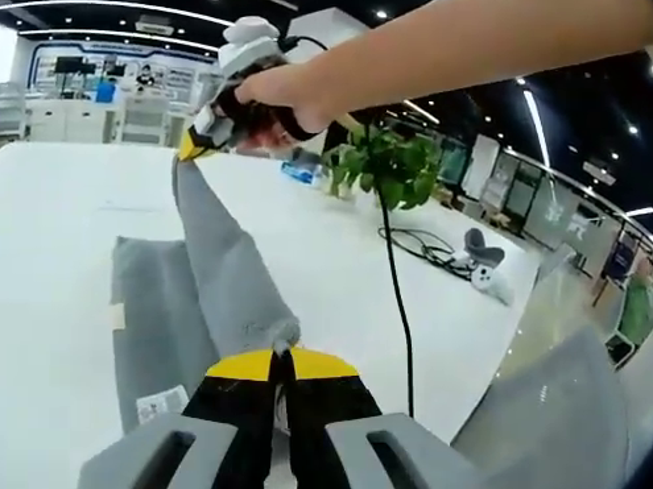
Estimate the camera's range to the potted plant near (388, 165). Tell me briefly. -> 30.5 in, roughly.
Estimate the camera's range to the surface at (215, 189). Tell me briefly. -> 26.8 in, roughly.
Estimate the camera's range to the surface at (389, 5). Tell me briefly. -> 98.2 in, roughly.
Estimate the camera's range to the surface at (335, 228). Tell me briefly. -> 27.4 in, roughly.
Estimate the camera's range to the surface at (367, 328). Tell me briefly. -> 14.7 in, roughly.
